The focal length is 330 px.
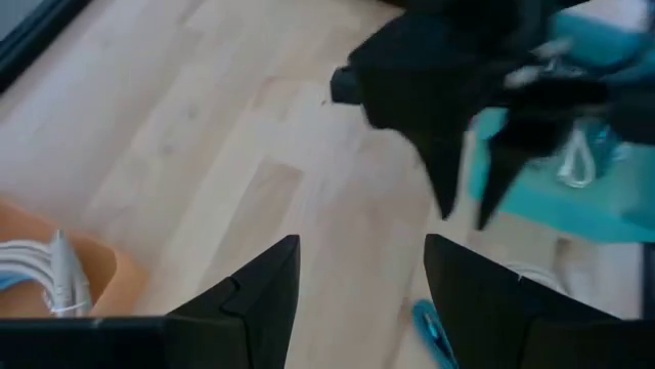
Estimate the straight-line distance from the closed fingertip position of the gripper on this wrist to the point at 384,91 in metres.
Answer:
0.058

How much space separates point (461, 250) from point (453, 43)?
7.0cm

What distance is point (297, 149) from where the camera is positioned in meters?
0.369

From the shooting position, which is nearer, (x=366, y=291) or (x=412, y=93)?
(x=412, y=93)

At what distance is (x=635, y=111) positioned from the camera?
0.119 m

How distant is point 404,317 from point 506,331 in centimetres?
26.6

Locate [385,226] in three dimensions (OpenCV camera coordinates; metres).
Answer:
(0.057, 0.039, 0.343)

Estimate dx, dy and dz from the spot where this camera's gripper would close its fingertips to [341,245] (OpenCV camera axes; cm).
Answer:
(0.1, 3.9, 22.3)

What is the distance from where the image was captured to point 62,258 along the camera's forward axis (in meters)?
0.243

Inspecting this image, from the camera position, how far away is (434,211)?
0.353 m

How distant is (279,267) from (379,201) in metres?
0.281

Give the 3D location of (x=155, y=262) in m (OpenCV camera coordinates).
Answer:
(-0.167, 0.071, 0.313)

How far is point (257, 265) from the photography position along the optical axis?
81 millimetres

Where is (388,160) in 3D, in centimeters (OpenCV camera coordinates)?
(6.5, -3.1, 37.2)

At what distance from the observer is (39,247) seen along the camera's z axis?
0.855ft

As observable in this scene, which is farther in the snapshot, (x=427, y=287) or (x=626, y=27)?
(x=626, y=27)

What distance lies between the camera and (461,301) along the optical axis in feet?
0.269

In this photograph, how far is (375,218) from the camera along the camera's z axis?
1.134ft

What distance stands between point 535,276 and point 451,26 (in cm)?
29.5

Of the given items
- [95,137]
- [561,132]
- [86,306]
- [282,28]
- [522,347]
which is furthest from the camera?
[282,28]

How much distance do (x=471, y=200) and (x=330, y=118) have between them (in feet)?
0.599

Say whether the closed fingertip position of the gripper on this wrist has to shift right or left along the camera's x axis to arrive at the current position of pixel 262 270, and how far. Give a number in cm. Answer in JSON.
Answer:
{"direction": "left", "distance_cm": 2.6}

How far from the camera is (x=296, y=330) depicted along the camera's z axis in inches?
11.83

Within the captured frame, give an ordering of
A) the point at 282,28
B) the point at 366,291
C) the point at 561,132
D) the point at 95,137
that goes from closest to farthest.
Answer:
the point at 561,132
the point at 366,291
the point at 95,137
the point at 282,28

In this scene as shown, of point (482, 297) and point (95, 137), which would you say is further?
point (95, 137)

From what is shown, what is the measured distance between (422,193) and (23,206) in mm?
405

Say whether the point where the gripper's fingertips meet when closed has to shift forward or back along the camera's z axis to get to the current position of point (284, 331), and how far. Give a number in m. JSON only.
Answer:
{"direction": "back", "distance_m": 0.024}
